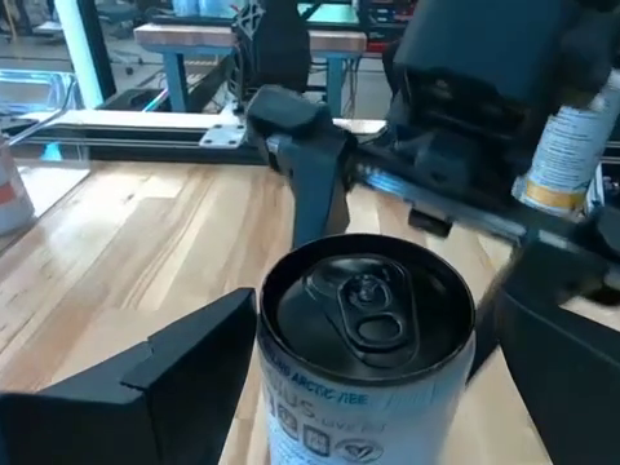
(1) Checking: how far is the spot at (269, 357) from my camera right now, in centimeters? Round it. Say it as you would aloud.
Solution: Ten centimetres.
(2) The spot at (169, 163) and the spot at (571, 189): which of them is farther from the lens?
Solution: The spot at (169, 163).
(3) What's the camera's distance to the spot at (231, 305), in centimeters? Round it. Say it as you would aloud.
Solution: Nine centimetres.
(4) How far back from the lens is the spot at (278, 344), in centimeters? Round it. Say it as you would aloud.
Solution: Ten centimetres.
